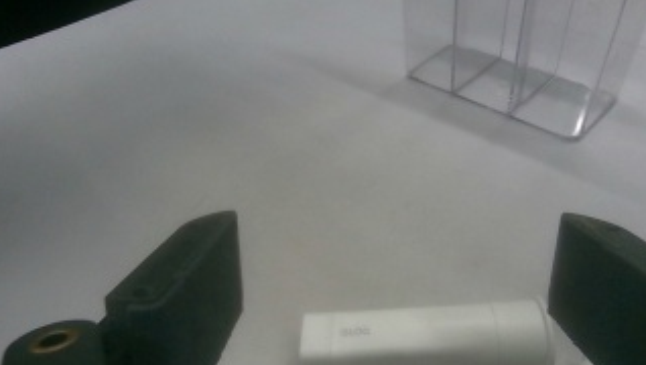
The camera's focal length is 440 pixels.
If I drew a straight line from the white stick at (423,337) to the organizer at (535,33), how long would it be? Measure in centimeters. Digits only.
16.5
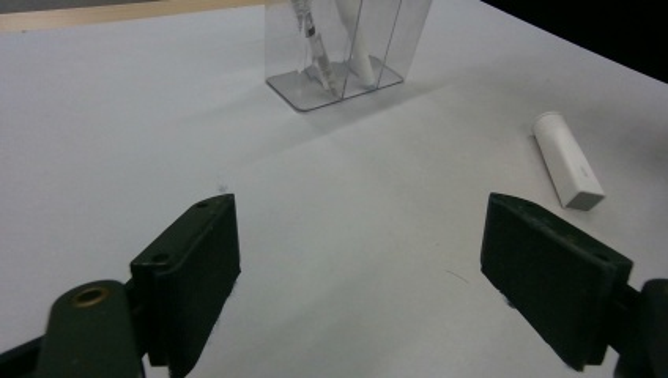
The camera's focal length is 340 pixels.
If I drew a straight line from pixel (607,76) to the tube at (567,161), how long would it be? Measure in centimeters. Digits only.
27.0
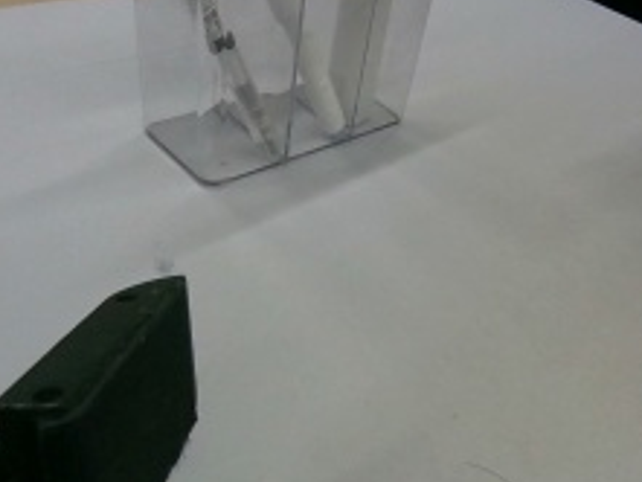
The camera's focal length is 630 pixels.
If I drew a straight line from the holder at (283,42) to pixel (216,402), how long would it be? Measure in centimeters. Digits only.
14.5
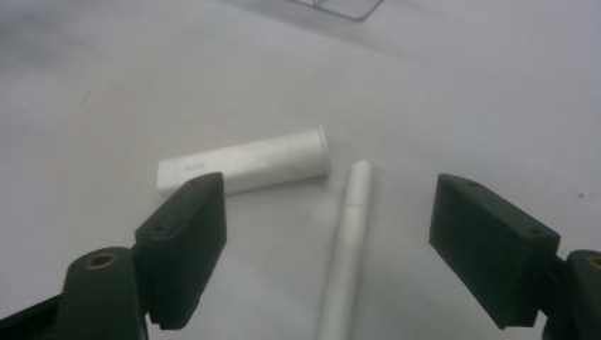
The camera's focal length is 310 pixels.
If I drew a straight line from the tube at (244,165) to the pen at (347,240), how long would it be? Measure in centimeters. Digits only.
6.2
